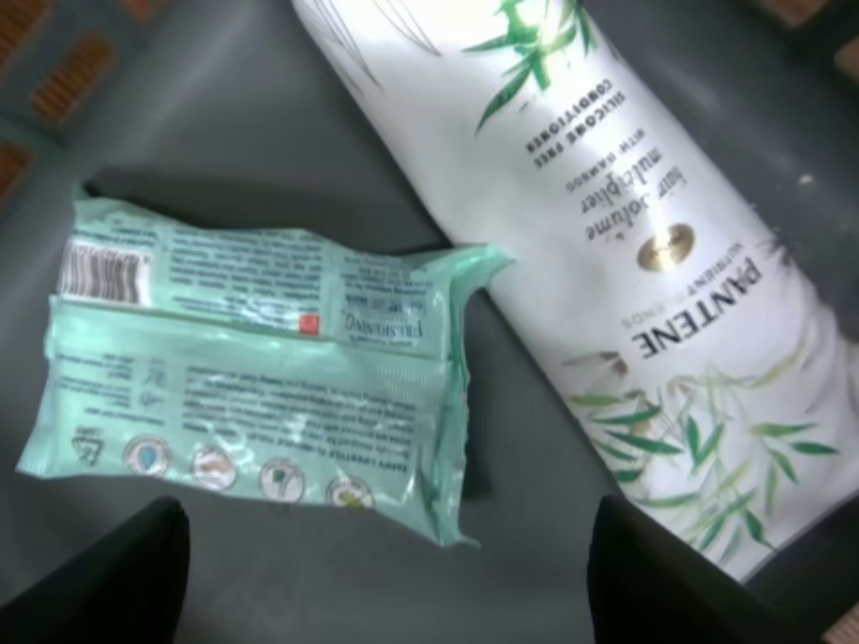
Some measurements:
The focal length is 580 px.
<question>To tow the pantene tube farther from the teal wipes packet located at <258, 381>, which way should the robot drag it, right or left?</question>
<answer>right</answer>
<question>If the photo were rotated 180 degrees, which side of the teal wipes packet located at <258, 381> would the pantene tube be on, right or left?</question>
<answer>left</answer>
